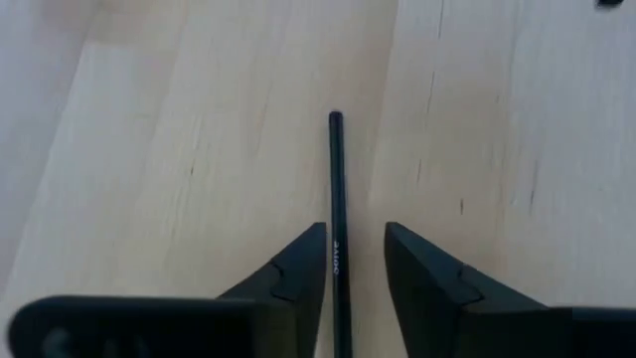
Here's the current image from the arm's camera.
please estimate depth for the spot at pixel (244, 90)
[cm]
13.4 cm.
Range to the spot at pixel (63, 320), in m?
0.035 m.
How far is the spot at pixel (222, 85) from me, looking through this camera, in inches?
5.4 in.
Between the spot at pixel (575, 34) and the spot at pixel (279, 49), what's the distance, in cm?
11.9 cm.
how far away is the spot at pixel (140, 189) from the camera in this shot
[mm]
132 mm.
